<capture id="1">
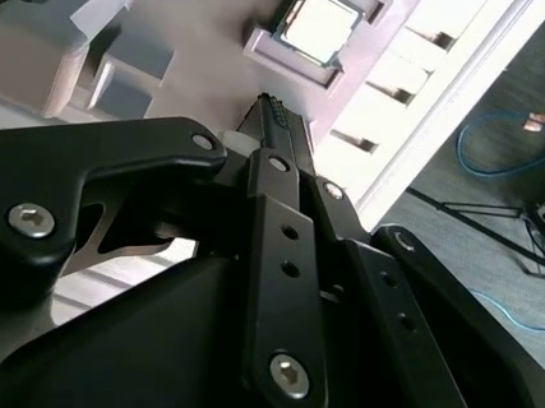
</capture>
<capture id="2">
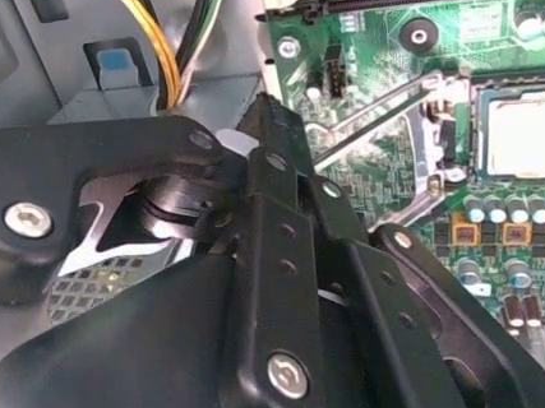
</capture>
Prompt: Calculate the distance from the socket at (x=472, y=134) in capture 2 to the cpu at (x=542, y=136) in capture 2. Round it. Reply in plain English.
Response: I get 2 centimeters.

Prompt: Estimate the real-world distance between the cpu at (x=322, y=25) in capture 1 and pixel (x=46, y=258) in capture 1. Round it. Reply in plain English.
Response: approx 23 centimeters

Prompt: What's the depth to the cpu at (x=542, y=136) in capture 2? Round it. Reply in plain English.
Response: 17 centimeters, roughly.

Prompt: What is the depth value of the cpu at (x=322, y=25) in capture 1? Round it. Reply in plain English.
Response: 27 centimeters.

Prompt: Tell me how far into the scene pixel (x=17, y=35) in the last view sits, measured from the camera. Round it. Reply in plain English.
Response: Roughly 20 centimeters.

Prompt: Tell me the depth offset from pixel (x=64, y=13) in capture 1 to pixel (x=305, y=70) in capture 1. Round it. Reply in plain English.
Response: 13 centimeters behind.

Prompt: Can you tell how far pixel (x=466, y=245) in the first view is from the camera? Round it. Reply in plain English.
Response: About 151 centimeters from the camera.

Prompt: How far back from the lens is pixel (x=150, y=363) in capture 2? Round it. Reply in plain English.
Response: I'd estimate 7 centimeters.

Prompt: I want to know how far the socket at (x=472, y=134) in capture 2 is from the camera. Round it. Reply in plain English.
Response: The depth is 18 centimeters.

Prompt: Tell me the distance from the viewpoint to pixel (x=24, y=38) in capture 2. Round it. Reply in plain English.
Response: 20 centimeters or so.

